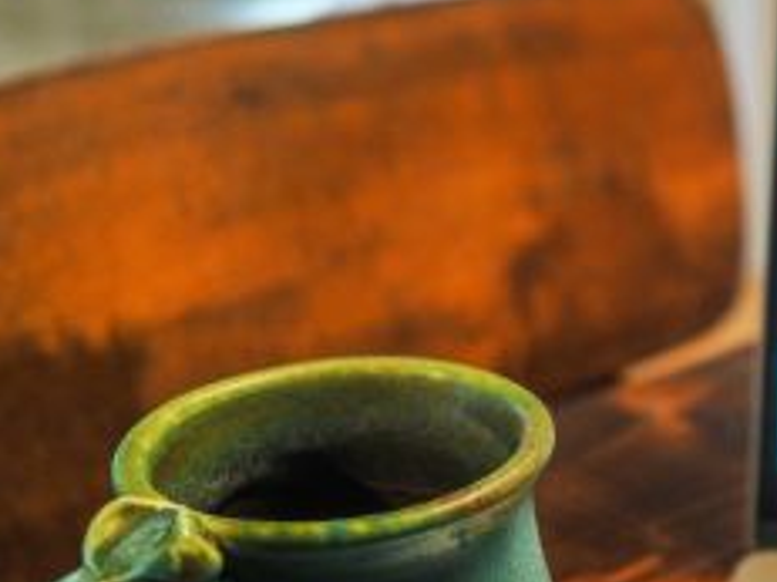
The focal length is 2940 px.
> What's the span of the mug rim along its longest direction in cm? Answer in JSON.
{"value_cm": 8.7}
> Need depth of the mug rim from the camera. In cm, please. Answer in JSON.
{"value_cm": 55.5}
